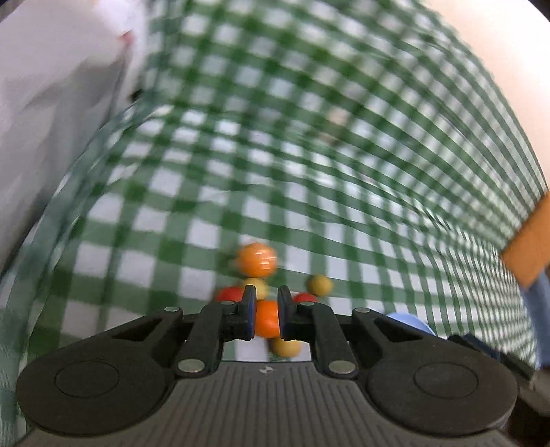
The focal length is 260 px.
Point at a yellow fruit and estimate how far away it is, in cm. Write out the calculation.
Location: (319, 286)
Opposite edges: (308, 285), (332, 285)
Size in pixels = 332 - 308 = 24 px
Actual size ≈ 3.0 cm
Distance = focal length * actual size / size in pixels = 260 * 3.0 / 24 = 32.5 cm
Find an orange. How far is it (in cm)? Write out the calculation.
Location: (256, 260)
Opposite edges: (237, 260), (276, 260)
Size in pixels = 276 - 237 = 39 px
Actual size ≈ 4.1 cm
Distance = focal length * actual size / size in pixels = 260 * 4.1 / 39 = 27.3 cm
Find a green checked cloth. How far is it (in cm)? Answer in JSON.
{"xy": [346, 135], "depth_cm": 47.2}
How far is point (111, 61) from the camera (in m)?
0.20
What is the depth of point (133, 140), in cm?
31.0
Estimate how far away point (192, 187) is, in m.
0.30
